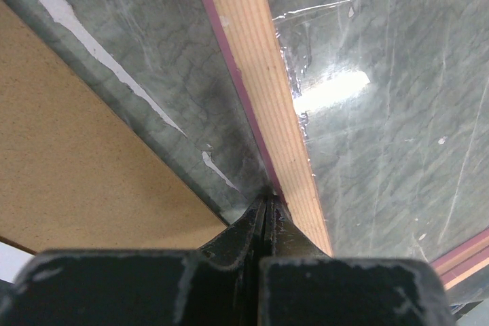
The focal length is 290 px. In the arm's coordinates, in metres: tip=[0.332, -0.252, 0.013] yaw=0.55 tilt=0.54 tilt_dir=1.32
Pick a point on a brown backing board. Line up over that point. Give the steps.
Brown backing board: at (87, 193)
Going straight down, the gripper lands at: (266, 196)
Error right in the picture ≈ -0.074 m
Error up in the picture ≈ 0.025 m
Picture right, in the arm's axes = (cos(yaw), sin(yaw)) = (cos(0.55), sin(0.55)) = (0.853, 0.523)
Picture up, in the arm's axes = (-sin(yaw), cos(yaw)) = (-0.523, 0.853)
Move = error right * picture right + error up * picture up = -0.074 * (0.853, 0.523) + 0.025 * (-0.523, 0.853) = (-0.076, -0.017) m
Goal = tip + move = (0.332, -0.252) + (-0.076, -0.017) = (0.256, -0.269) m
Distance to move = sqrt((-0.076)^2 + (-0.017)^2) = 0.078 m
Already lined up (within 0.02 m)? 0.078 >= 0.02, so no
